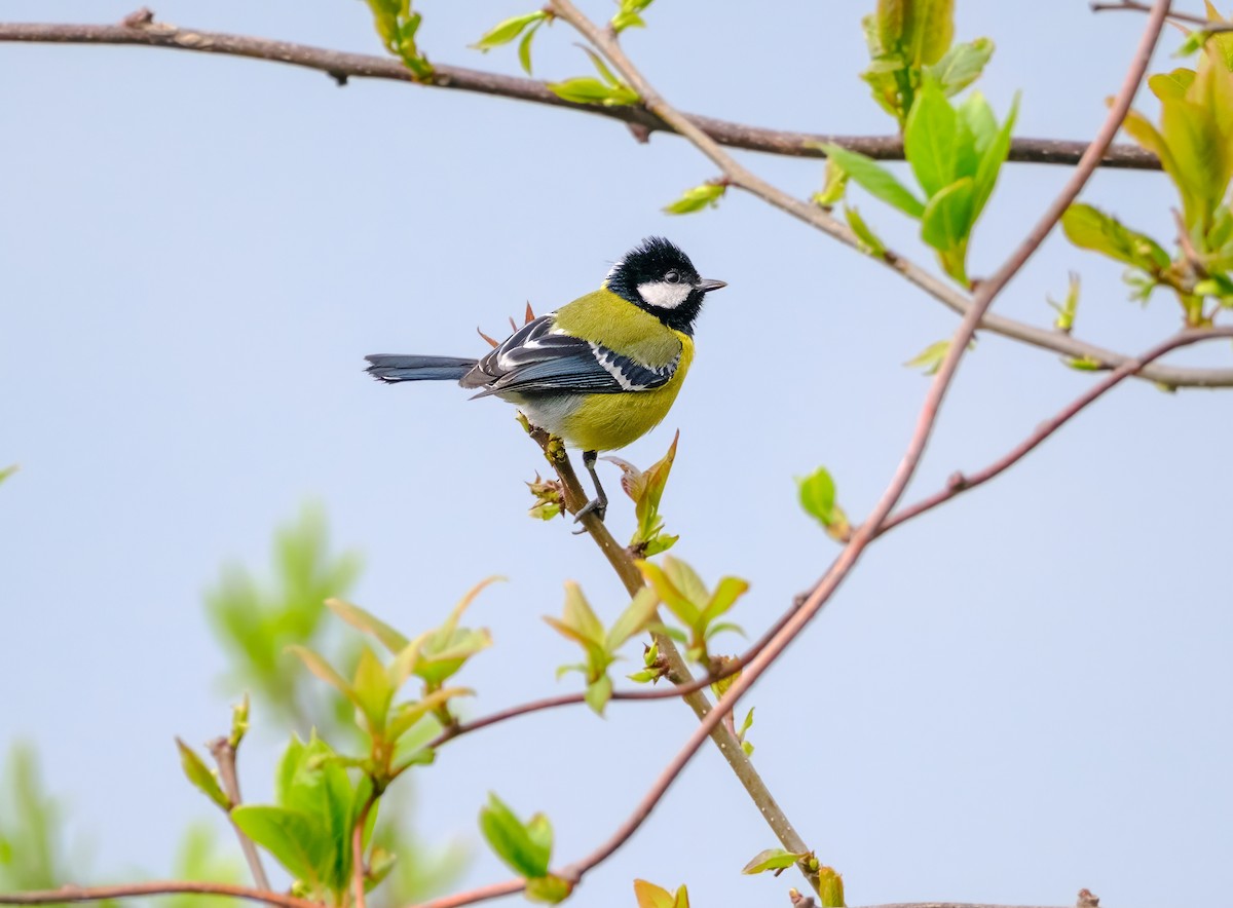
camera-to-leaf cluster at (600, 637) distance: 714 millimeters
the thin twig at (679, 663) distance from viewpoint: 900 millimeters
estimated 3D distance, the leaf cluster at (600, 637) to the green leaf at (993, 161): 212 millimeters
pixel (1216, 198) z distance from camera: 742 millimeters
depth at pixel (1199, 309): 749 millimeters
